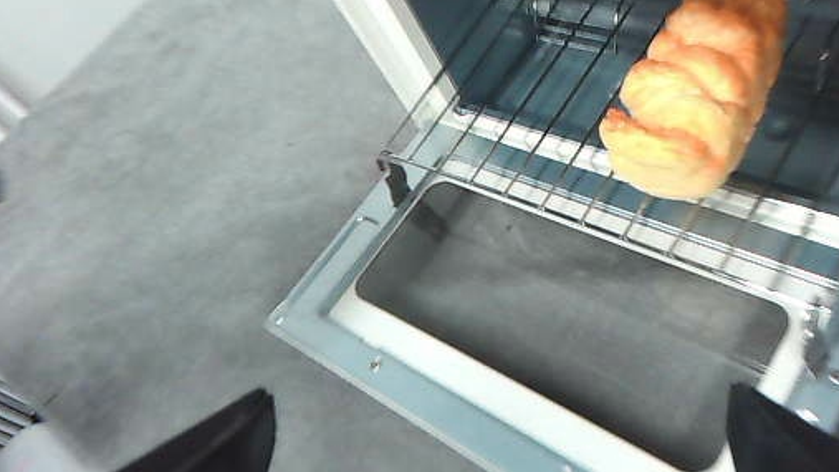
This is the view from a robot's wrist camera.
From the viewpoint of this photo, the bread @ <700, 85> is 0.307 m away.
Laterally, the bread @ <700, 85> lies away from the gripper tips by 0.082 m to the right.
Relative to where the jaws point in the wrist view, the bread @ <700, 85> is 0.017 m up.
